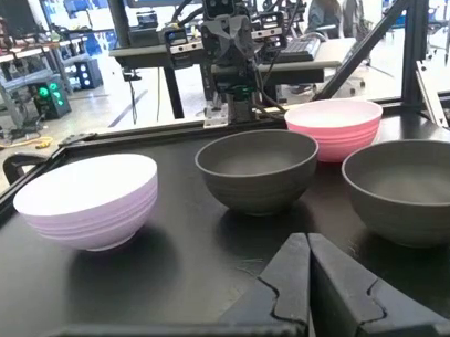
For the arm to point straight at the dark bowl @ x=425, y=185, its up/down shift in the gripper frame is 8 cm down.
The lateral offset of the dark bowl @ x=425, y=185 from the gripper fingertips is 16 cm right.
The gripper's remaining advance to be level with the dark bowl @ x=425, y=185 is 30 cm.
